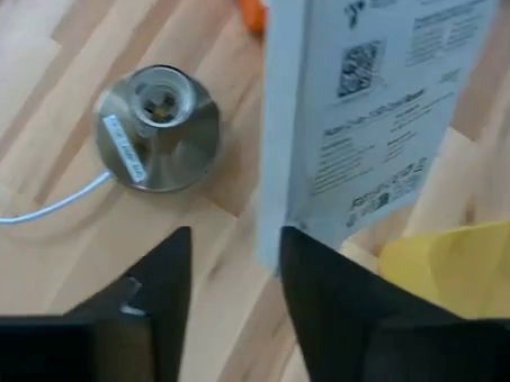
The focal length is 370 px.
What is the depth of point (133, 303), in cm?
6.3
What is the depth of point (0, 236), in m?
0.26
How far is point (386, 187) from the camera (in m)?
0.15
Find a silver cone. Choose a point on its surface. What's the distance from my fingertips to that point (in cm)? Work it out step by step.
Where the fingertips would meet: pixel (243, 246), depth: about 11.0 cm
Silver cone: pixel (158, 128), depth: about 21.8 cm
Ahead = object depth - fingertip depth = 21.8 - 11.0 = 10.8 cm
Right of the fingertips: about -4.1 cm
Down from the fingertips: about -5.2 cm
Straight-line distance = sqrt(ahead^2 + right^2 + down^2) = sqrt(10.8^2 + (-4.1)^2 + (-5.2)^2) = 12.7 cm
